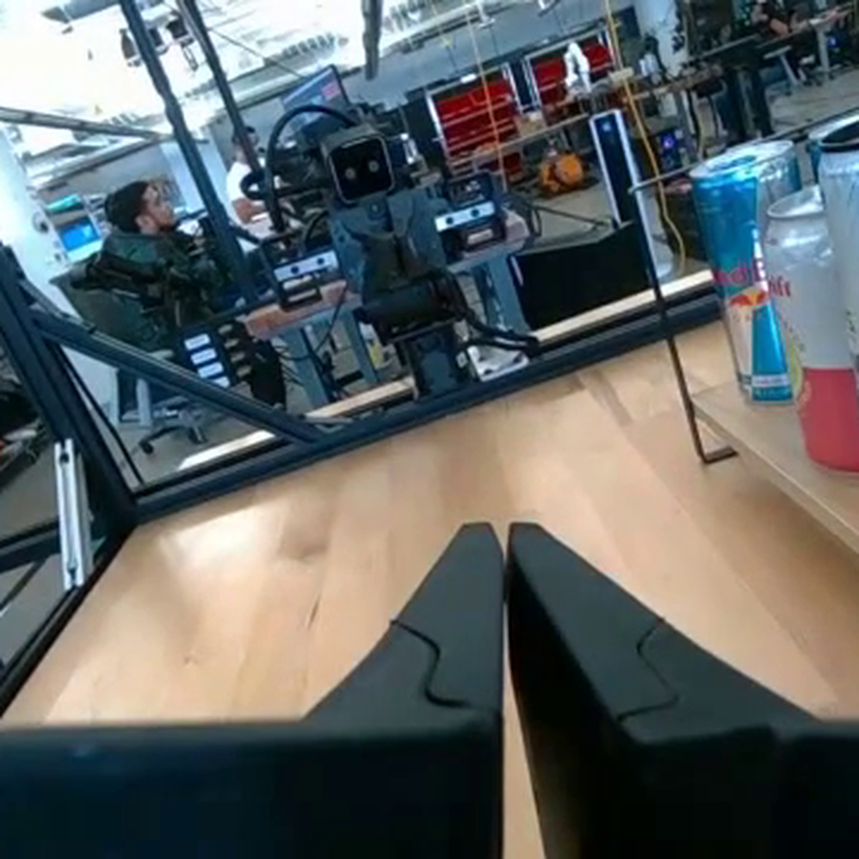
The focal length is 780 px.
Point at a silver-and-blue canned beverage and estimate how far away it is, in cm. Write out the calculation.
Pixel: (748, 177)
Edge pixels: (740, 147), (786, 401)
Size in pixels = sqrt((786 - 740)^2 + (401 - 147)^2) = 258 px
True size: about 13.9 cm
Distance from the camera = focal length * true size / size in pixels = 780 * 13.9 / 258 = 42.0 cm
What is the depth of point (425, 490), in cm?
61.7
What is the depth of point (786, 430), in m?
0.404
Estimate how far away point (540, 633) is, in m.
0.081
